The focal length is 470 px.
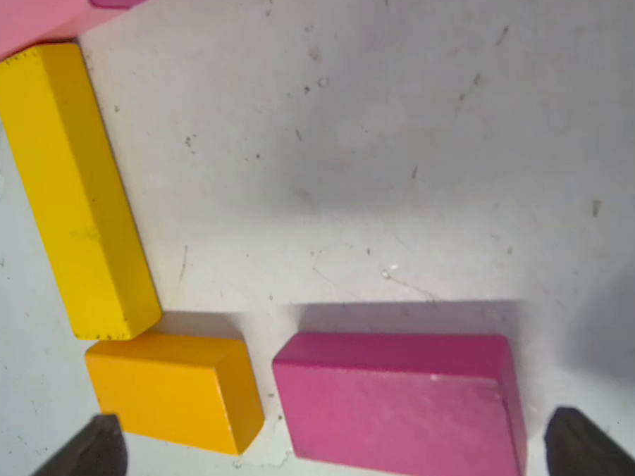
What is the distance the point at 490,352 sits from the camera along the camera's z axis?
113 millimetres

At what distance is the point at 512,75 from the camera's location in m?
0.096

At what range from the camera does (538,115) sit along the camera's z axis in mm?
96

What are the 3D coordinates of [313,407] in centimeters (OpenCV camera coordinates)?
(-0.1, 4.1, 13.3)

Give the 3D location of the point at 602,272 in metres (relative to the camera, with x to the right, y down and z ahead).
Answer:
(0.062, 0.006, 0.102)

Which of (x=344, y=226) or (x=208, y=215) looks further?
(x=208, y=215)

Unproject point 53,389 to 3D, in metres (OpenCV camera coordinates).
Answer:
(-0.117, 0.061, 0.225)

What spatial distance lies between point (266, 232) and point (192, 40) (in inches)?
2.16

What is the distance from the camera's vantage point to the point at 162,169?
5.90 inches

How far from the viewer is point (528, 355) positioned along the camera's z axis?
11.7 centimetres

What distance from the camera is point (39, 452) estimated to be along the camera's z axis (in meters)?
0.250

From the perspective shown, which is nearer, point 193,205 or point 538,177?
point 538,177

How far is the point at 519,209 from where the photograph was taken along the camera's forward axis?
0.345 ft

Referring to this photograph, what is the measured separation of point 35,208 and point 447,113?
13.7 centimetres

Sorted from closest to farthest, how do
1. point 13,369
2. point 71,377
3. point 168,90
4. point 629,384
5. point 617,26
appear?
point 617,26 < point 629,384 < point 168,90 < point 71,377 < point 13,369

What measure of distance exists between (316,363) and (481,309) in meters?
0.044

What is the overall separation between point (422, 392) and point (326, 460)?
0.126 ft

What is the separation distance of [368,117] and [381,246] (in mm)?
31

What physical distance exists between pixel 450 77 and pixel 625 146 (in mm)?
37

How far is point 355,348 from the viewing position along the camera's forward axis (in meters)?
0.130

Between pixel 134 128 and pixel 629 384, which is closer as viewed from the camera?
pixel 629 384

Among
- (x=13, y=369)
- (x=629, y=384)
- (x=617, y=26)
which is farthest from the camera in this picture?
(x=13, y=369)

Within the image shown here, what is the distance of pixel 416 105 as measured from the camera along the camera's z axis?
107 mm
